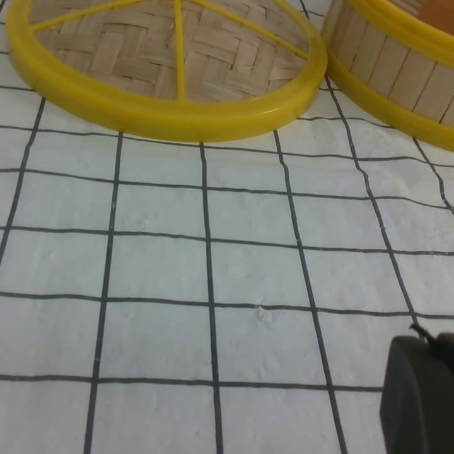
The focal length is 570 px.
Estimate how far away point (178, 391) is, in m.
0.22
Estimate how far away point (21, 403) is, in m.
0.21
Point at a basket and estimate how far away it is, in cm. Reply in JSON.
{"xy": [453, 95], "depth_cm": 34.9}
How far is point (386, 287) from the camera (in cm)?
27.4
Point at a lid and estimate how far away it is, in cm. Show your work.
Location: (169, 64)
Opposite edges: (16, 71), (325, 71)
Size in pixels = 325 - 16 = 309 px
Real size ≈ 20.2 cm
Distance = focal length · real size / size in pixels = 570 · 20.2 / 309 = 37.3 cm
